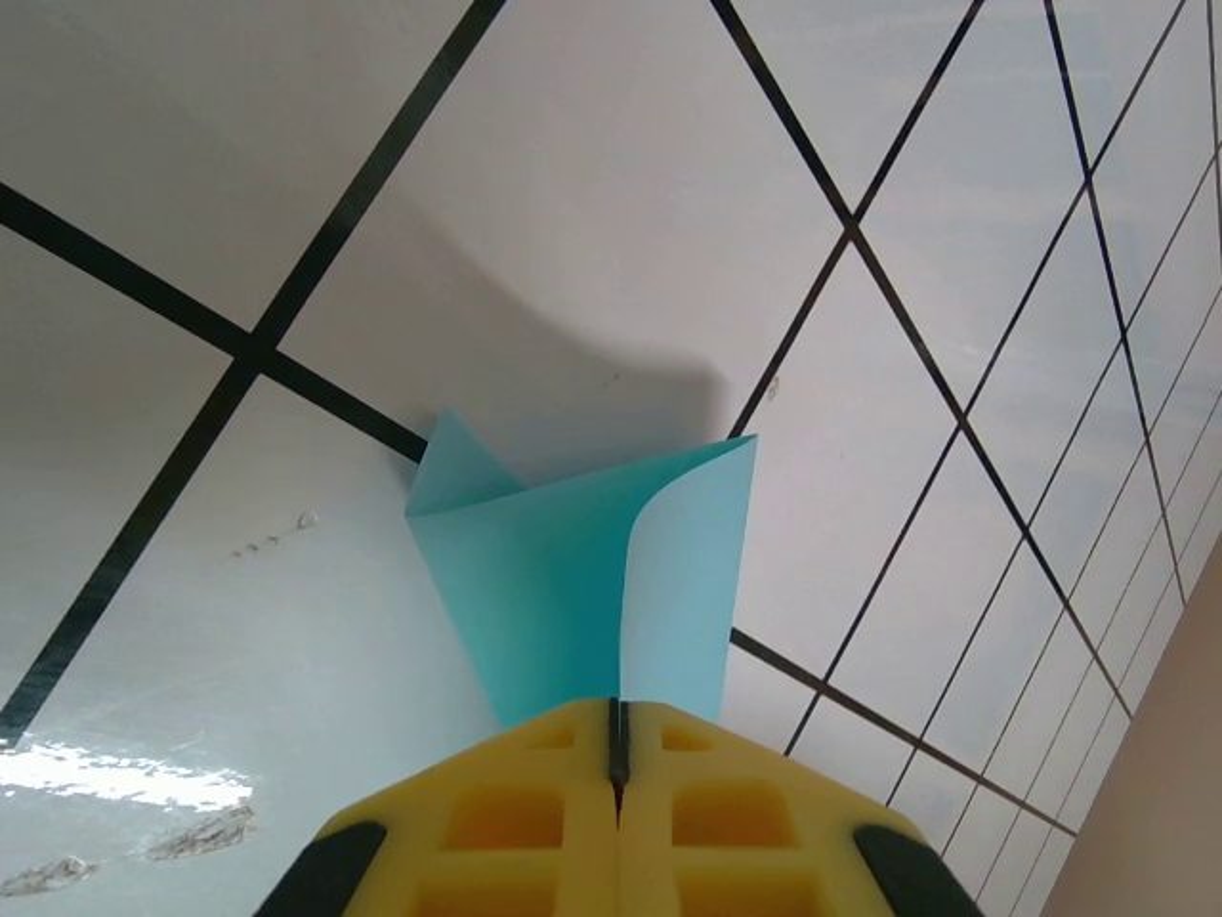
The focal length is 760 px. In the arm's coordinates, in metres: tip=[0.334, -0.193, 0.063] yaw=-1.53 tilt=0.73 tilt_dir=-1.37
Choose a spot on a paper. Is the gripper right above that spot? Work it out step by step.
Paper: at (587, 587)
Spot straight below the gripper: (412, 577)
Error right in the image: about 0.014 m
Error up in the image: about 0.005 m
Image right, in the arm's axes = (cos(yaw), sin(yaw)) = (cos(-1.53), sin(-1.53)) = (0.041, -0.999)
Image up, in the arm's axes = (-sin(yaw), cos(yaw)) = (0.999, 0.041)
Move = error right * image right + error up * image up = 0.014 * (0.041, -0.999) + 0.005 * (0.999, 0.041) = (0.006, -0.014) m
Goal = tip + move = (0.334, -0.193) + (0.006, -0.014) = (0.340, -0.207) m
Distance to move = sqrt(0.006^2 + (-0.014)^2) = 0.015 m
Lined up (within 0.02 m)? 0.015 < 0.02, so yes
